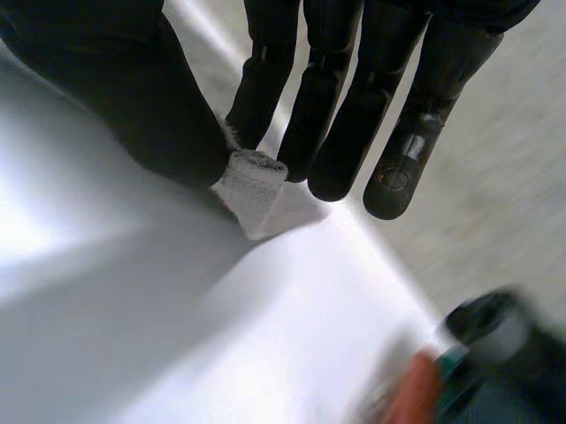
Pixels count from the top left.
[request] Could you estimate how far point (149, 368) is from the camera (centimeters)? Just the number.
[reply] 18.3
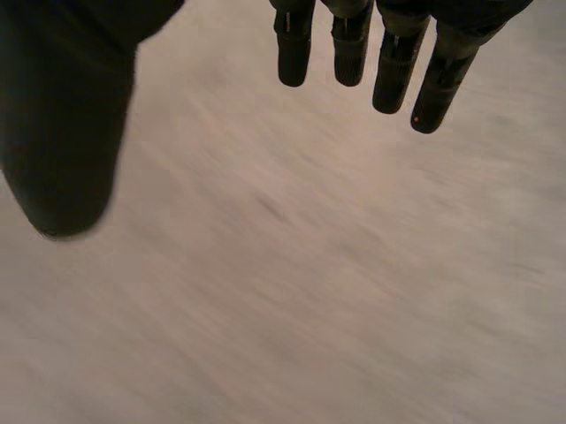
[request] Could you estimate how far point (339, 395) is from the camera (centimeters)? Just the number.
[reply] 52.5
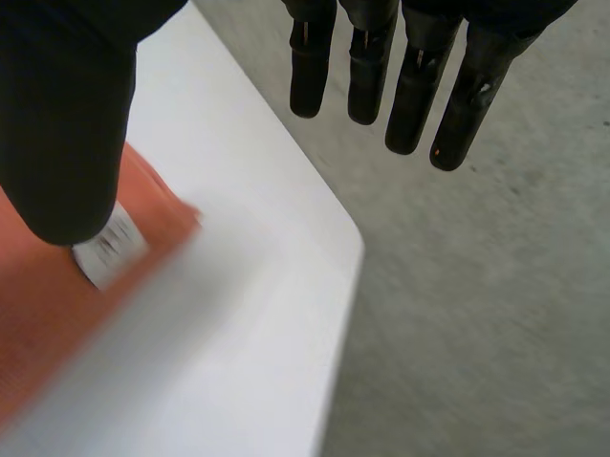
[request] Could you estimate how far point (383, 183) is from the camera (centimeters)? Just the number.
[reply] 63.3
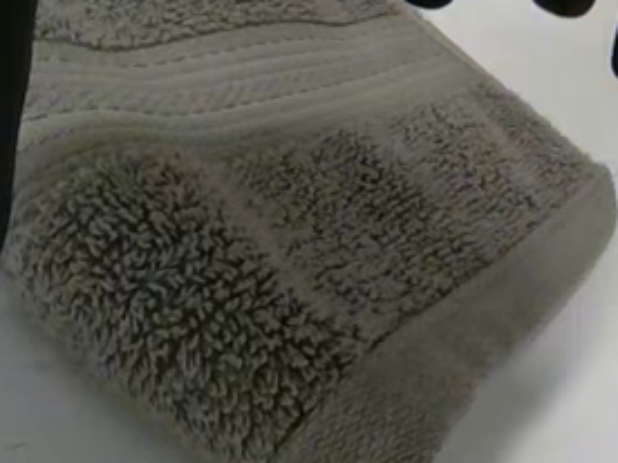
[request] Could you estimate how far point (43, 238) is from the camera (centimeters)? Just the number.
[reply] 14.2
